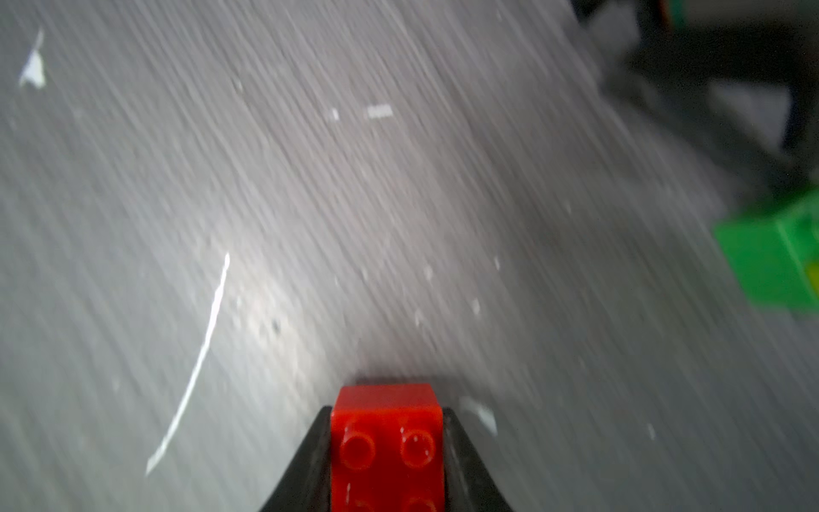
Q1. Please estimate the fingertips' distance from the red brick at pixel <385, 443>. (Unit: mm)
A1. About 21 mm

